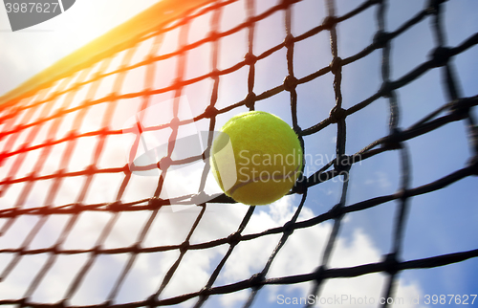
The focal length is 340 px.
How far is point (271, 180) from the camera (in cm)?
23.9
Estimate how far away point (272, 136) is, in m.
0.242
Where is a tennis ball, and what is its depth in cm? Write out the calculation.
Position in the image: (256, 158)
Edge pixels: (254, 205), (257, 111)
Span in pixels = sqrt((257 - 254)**2 + (205 - 111)**2) = 94 px
Real span ~ 6.7 cm
Depth = focal length * real span / span in pixels = 340 * 6.7 / 94 = 24.2 cm
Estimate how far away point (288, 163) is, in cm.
24.0
